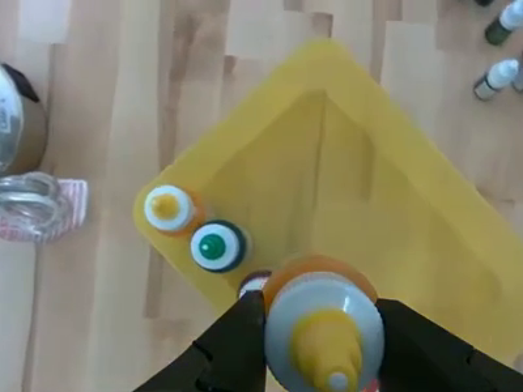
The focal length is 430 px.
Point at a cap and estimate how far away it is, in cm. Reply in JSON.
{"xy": [327, 354], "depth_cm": 8.3}
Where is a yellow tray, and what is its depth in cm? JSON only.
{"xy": [318, 169], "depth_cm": 35.0}
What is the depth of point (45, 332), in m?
0.346
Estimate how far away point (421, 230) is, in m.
0.349
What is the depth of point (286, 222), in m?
0.349
